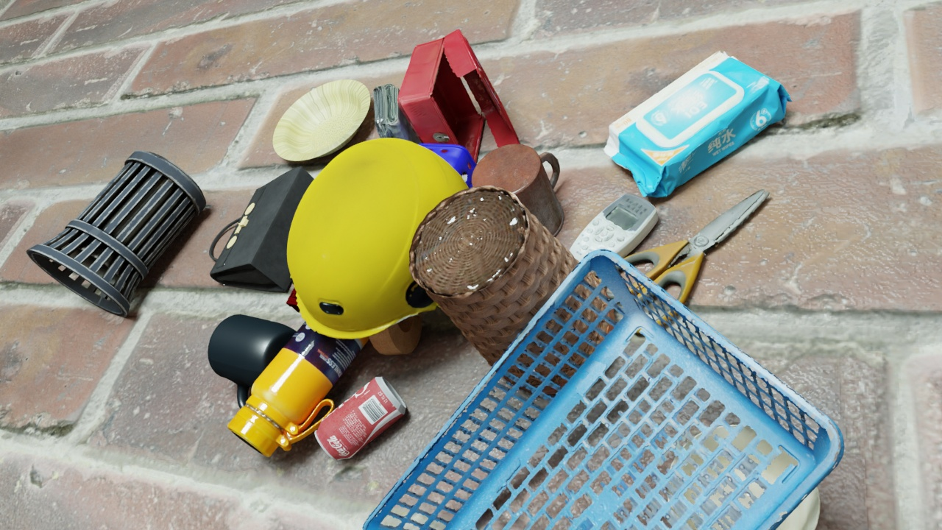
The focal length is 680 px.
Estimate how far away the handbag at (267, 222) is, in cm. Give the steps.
Opposite edges: (296, 167), (270, 292)
Actual size: about 19.6 cm
Size in pixels = sqrt((296 - 270)^2 + (292 - 167)^2) = 128 px
Distance from the camera = focal length * actual size / size in pixels = 680 * 19.6 / 128 = 104.1 cm
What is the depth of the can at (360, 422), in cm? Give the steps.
Opposite edges: (323, 448), (395, 390)
Actual size: about 10.5 cm
Size in pixels = sqrt((395 - 323)^2 + (448 - 390)^2) = 92 px
Distance from the camera = focal length * actual size / size in pixels = 680 * 10.5 / 92 = 77.6 cm
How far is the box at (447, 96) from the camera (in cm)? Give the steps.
Opposite edges: (416, 46), (477, 157)
Actual size: about 17.9 cm
Size in pixels = sqrt((477 - 416)^2 + (157 - 46)^2) = 127 px
Distance from the camera = focal length * actual size / size in pixels = 680 * 17.9 / 127 = 95.8 cm
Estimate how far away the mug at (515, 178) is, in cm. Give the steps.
Opposite edges: (477, 162), (564, 216)
Actual size: about 12.7 cm
Size in pixels = sqrt((564 - 477)^2 + (216 - 162)^2) = 102 px
Distance from the camera = focal length * actual size / size in pixels = 680 * 12.7 / 102 = 84.7 cm
